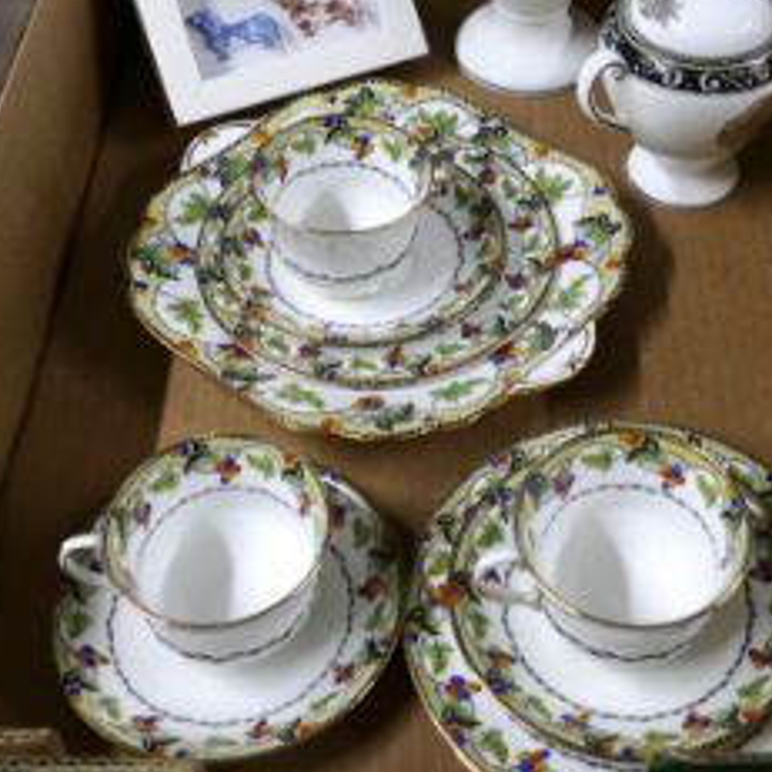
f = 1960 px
[INFO] closer to camera (the spot at <238, 636> vs the spot at <730, 382>): the spot at <238, 636>
[INFO] camera-to-bone china teacup at pixel <623, 543> distance: 0.813m
[INFO] the spot at <576, 533> observed depth: 0.809m
[INFO] Euclidean distance the sugar bowl lid at pixel <703, 11> to the bone china teacup at pixel <623, 543>: 0.256m
[INFO] the spot at <576, 533> / the spot at <238, 636> distance: 0.146m
[INFO] depth at the sugar bowl lid at pixel <703, 11>: 0.910m
[INFO] the spot at <656, 1> depth from viewpoint: 0.920m
